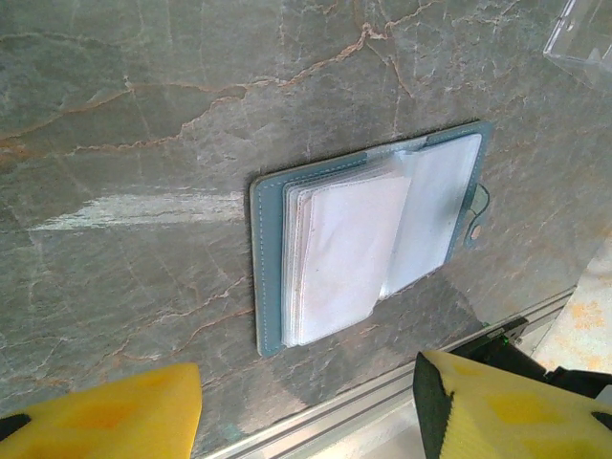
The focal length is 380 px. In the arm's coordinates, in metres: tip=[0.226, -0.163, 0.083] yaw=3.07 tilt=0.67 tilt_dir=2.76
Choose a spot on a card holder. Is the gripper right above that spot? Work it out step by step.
Card holder: pixel (351, 227)
Spot straight below the gripper: (189, 231)
Gap right in the image ≈ 0.065 m
Gap up in the image ≈ -0.017 m
Image right, in the arm's axes = (cos(yaw), sin(yaw)) = (cos(3.07), sin(3.07)) = (-0.997, 0.072)
Image up, in the arm's axes = (-sin(yaw), cos(yaw)) = (-0.072, -0.997)
Move = gap right * image right + gap up * image up = 0.065 * (-0.997, 0.072) + (-0.017) * (-0.072, -0.997) = (-0.064, 0.022) m
Goal = tip + move = (0.226, -0.163) + (-0.064, 0.022) = (0.162, -0.141) m
Length of the move = sqrt((-0.064)^2 + 0.022^2) = 0.068 m
Lined up (within 0.02 m)? 0.068 >= 0.02, so no
